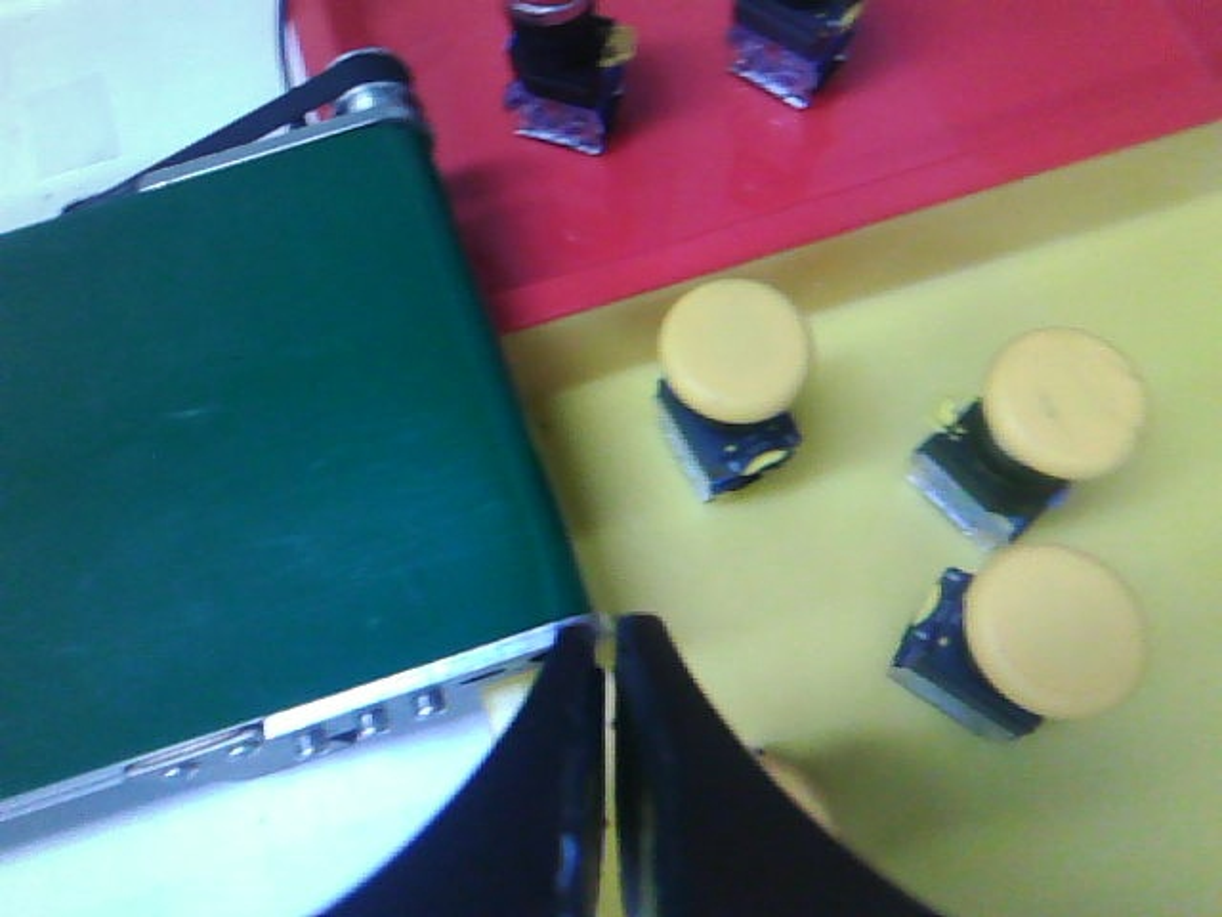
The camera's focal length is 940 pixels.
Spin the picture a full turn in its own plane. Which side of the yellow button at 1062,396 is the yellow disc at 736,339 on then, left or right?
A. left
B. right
A
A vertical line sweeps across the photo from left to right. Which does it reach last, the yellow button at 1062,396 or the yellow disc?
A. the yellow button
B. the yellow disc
A
